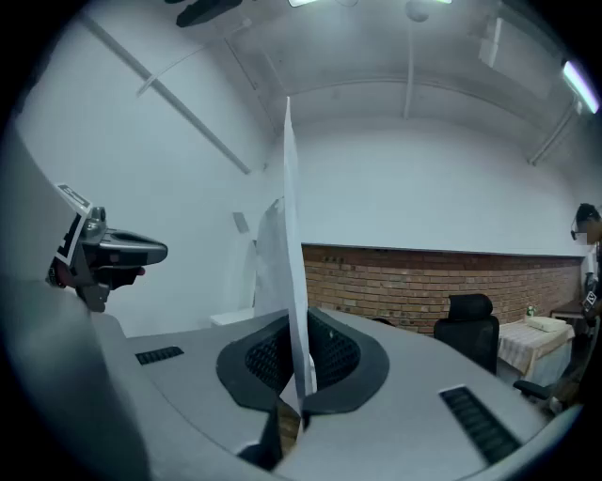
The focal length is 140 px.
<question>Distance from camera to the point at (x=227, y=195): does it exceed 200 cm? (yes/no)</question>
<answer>No</answer>
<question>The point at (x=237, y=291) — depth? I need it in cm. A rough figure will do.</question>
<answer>125 cm</answer>
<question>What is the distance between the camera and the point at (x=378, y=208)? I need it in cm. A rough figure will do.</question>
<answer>106 cm</answer>
